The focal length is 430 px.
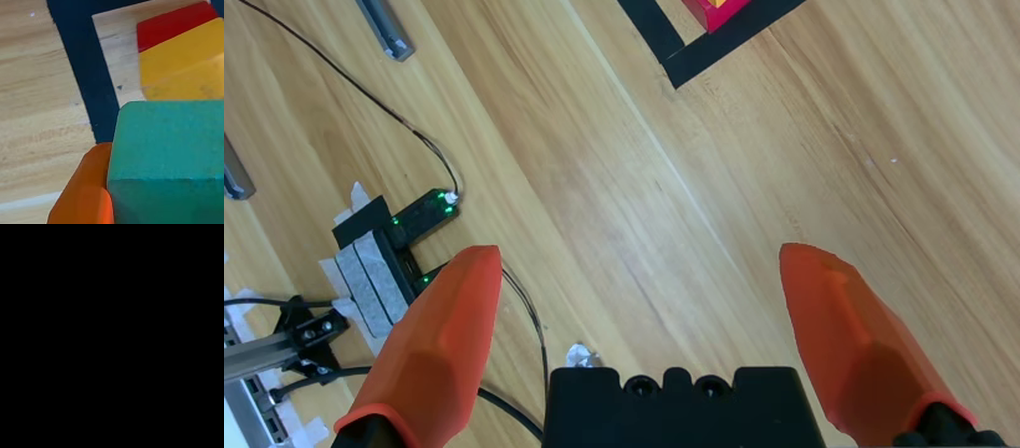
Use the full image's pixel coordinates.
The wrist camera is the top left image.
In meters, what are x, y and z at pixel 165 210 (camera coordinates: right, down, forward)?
(0.015, 0.027, 0.115)

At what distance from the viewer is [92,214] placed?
0.341 ft

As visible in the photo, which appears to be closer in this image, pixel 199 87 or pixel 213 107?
pixel 213 107

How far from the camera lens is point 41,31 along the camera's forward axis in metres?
0.234

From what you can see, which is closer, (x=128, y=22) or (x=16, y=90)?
(x=128, y=22)

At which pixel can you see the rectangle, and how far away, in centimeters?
(76, 34), 23.4 centimeters

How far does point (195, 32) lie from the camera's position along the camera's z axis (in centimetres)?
18.1

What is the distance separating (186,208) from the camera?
0.114m

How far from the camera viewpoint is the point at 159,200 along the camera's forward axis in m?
0.113

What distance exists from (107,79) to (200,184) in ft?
0.473

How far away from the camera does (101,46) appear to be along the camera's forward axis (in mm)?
237

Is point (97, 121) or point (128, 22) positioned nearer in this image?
point (128, 22)

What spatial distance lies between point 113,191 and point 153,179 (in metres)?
0.011

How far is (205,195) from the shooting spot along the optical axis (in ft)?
0.364

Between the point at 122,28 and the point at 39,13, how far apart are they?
0.144 feet

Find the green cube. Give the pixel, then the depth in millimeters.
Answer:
(184,176), 110 millimeters

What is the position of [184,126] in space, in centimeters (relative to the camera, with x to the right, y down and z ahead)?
(2.2, 0.4, 12.4)

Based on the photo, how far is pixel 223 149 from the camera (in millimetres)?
115

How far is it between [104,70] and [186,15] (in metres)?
0.059
